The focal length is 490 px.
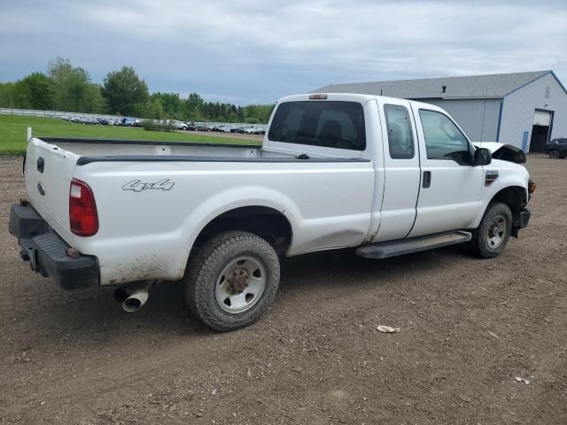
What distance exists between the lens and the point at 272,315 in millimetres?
4578

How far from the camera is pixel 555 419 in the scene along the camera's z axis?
3.22m

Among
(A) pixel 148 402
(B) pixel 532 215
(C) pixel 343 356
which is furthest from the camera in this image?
(B) pixel 532 215

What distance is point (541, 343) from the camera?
14.0 feet

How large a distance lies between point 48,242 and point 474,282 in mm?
4603

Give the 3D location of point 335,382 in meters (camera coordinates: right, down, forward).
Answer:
(0.37, 1.21, 3.50)

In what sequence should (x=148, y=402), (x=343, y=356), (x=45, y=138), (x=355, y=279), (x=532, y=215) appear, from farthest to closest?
1. (x=532, y=215)
2. (x=355, y=279)
3. (x=45, y=138)
4. (x=343, y=356)
5. (x=148, y=402)

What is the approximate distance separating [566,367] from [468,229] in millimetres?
2859

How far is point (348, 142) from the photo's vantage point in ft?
17.0

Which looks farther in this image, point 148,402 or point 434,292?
point 434,292

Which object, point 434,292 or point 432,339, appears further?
point 434,292

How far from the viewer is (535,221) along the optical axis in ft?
32.2

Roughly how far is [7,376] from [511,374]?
12.0ft

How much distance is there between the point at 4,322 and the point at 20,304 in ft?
1.26

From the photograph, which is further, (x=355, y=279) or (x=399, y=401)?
(x=355, y=279)

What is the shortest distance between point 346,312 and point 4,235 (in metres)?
4.77

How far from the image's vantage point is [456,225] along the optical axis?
240 inches

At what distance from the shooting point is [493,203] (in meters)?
6.66

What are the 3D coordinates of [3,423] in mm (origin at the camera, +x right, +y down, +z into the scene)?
(-1648, 1242, 2885)

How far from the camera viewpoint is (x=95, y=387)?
329cm

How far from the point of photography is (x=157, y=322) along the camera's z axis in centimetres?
430

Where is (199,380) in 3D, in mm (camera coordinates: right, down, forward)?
(-587, 1177, 3441)

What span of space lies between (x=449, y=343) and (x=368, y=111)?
2.37 metres
